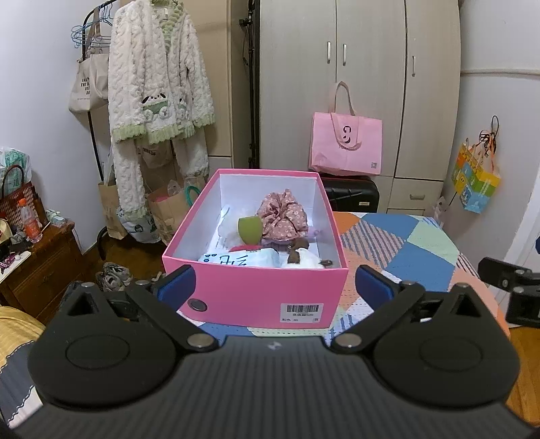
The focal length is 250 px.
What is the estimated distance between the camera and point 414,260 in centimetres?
41.2

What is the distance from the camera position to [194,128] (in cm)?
110.7

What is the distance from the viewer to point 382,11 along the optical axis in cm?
81.3

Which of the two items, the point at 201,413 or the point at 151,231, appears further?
the point at 151,231

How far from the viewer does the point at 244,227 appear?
401mm

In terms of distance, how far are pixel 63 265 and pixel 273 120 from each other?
1.117 m

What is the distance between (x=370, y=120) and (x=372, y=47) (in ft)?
1.171

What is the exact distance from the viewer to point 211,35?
102.3 cm

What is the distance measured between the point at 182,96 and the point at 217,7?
539 mm

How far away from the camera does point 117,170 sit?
835 millimetres

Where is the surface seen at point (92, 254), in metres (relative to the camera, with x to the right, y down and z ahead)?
(-1.115, 0.285, 1.251)

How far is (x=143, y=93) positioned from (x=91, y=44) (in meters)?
0.640

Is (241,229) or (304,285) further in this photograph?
(241,229)

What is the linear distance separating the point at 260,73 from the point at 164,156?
0.699 meters

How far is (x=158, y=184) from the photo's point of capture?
1.395 meters

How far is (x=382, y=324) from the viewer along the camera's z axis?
0.064 meters

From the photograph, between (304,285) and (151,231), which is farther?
(151,231)

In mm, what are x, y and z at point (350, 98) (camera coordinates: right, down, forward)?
(359, -504, 1038)

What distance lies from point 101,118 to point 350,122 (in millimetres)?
1352

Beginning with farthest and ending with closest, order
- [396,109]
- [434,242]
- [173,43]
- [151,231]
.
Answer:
[151,231]
[396,109]
[173,43]
[434,242]

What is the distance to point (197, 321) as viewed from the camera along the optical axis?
0.298m

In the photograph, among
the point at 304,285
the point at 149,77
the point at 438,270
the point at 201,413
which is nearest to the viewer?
the point at 201,413

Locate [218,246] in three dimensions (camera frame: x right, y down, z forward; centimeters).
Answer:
(-9.8, 6.8, 44.7)
